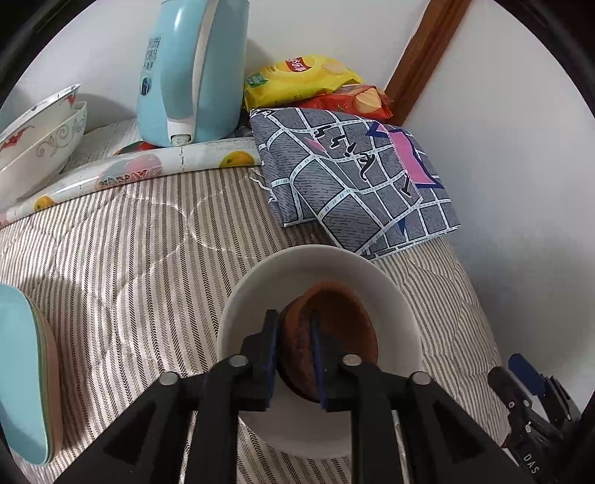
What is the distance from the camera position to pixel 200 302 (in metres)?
0.158

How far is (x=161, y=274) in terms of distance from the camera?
0.522 feet

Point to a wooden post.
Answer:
[427,56]

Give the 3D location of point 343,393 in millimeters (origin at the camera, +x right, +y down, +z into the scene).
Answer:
(16, 43, 64)

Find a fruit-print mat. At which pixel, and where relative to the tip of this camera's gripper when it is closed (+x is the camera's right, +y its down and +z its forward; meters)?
(111, 174), offset (-0.186, -0.121, 0.036)

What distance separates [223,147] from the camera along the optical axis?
0.701 ft

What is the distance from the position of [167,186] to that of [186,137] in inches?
2.33

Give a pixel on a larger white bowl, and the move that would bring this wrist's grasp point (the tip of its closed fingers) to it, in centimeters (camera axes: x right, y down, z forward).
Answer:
(394, 293), offset (6.6, -1.2, 0.9)

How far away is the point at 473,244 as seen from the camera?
1.151 ft

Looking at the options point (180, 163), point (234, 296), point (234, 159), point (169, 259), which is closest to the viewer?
point (234, 296)

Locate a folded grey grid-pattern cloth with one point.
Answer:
(356,182)

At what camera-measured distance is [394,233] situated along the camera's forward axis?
249 millimetres

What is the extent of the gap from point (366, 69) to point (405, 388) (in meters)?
0.532

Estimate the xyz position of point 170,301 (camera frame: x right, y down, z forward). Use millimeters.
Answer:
(-92, 31, 152)

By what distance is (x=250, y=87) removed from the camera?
0.799ft

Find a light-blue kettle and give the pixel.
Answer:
(189,70)

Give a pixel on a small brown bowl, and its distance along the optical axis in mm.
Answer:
(342, 324), 130 mm

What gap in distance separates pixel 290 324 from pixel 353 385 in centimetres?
4.8

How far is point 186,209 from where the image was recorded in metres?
0.196

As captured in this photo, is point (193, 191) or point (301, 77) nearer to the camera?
point (193, 191)

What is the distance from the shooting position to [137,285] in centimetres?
14.8

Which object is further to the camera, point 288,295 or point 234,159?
point 234,159

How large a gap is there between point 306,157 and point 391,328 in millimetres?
149
